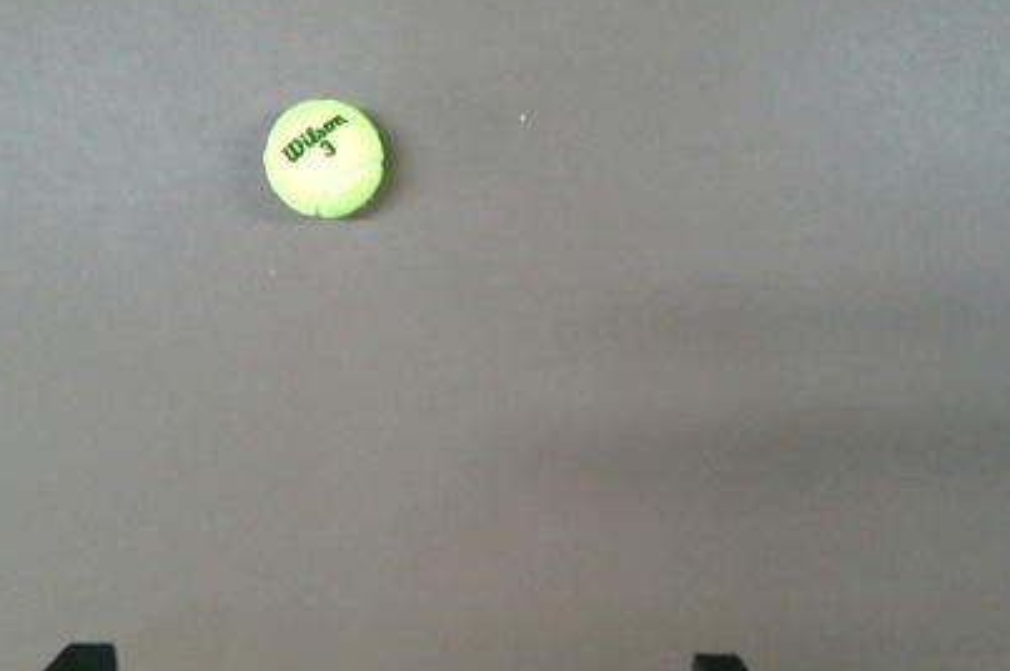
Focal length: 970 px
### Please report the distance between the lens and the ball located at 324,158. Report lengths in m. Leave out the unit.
0.54

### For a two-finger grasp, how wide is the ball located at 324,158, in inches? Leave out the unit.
3

